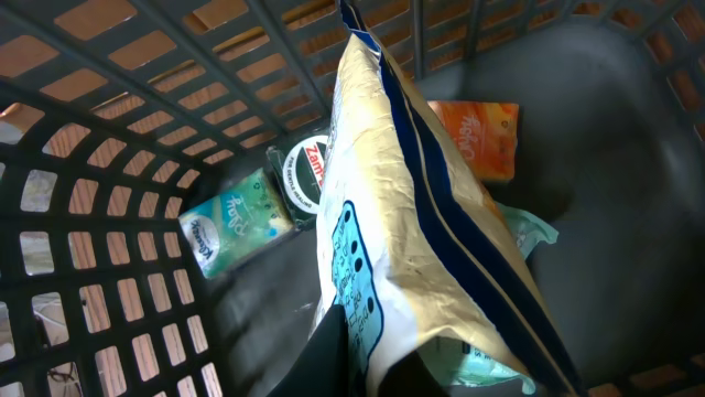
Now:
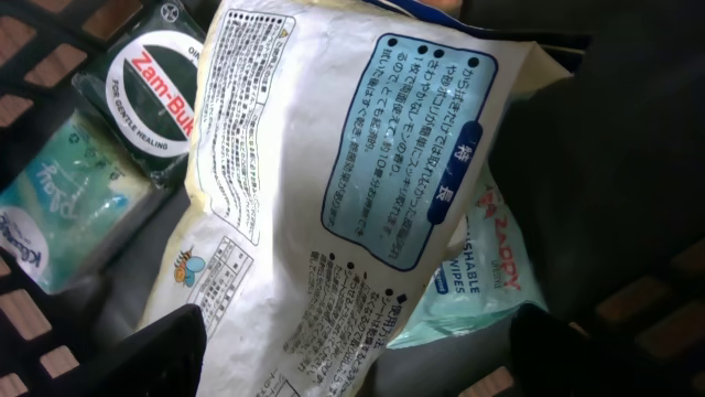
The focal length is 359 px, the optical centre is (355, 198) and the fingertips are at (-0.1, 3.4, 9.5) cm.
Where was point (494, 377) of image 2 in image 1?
out of view
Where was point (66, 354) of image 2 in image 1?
[198, 321]
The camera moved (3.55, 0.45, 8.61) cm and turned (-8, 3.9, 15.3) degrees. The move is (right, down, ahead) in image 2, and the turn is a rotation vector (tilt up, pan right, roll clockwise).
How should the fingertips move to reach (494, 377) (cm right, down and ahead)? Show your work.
Same point in image 1: out of view, so can't triangulate
Depth: about 15.5 cm
Right of the camera = (x - centre x) * depth / focal length = (494 - 355) * 15.5 / 359 = 6.0 cm
Down from the camera = (y - centre y) * depth / focal length = (377 - 198) * 15.5 / 359 = 7.7 cm
Offset = (right, down, depth) - fingertips = (6.0, 7.7, 15.5) - (-0.1, 3.4, 9.5) = (6.1, 4.3, 6.0) cm
Would the fingertips close on that exact spot? no
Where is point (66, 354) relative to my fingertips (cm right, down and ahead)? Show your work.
Same point in image 1: (198, 321)
Lens distortion: small
Without the rotation = (198, 321) rotated by (8, -3.9, -15.3) degrees = (207, 309)
Parallax in x = 207 - 66 = 141 px
Pixels from centre = 207 - 355 = -148 px
Depth = (focal length * move right - pixels from centre * move ahead) / parallax = (359 * 3.55 - (-148) * 8.61) / 141 = (1274.45 - (-1274.28)) / 141 = 2548.73 / 141 = 18.1 cm
Right of the camera: about -14.8 cm
Down from the camera: about 7.9 cm
Offset = (right, down, depth) - fingertips = (-14.8, 7.9, 18.1) - (-0.1, 3.4, 9.5) = (-14.7, 4.5, 8.6) cm
Would the fingertips close on that exact spot? no
